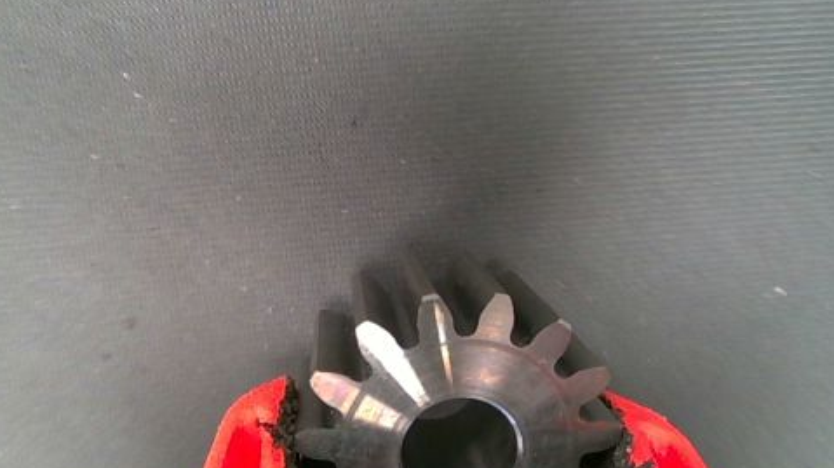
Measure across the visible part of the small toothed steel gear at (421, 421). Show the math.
Physical span ≈ 3.3 cm
Endpoints: (325, 402), (586, 454)
Span in the image = √((586 - 325)² + (454 - 402)²) = 266 px
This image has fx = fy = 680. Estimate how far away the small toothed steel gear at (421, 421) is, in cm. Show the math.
Depth = focal length · physical span / span in the image = 680 · 3.3 / 266 = 8.4 cm
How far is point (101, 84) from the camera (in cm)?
10.4
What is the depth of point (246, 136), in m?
0.108
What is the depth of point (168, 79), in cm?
10.5
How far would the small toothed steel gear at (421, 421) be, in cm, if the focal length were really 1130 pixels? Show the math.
Depth = focal length · physical span / span in the image = 1130 · 3.3 / 266 = 14.0 cm
